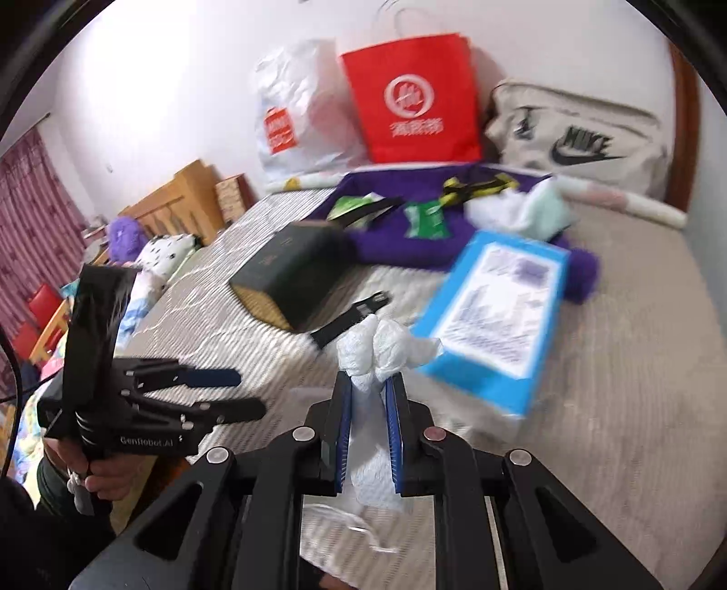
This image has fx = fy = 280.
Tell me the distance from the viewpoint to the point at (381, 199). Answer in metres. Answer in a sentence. From the lens, the point at (381, 199) is about 0.391 m away.
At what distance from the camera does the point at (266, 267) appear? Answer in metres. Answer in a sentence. In this image, the depth of the point at (266, 267) is roughly 0.269 m.
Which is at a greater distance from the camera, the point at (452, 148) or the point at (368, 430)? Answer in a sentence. Seen from the camera, of the point at (452, 148) and the point at (368, 430) the further one is the point at (452, 148).
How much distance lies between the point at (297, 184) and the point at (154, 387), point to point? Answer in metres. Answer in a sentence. The real-world distance between the point at (297, 184) and the point at (154, 387) is approximately 0.508 m.
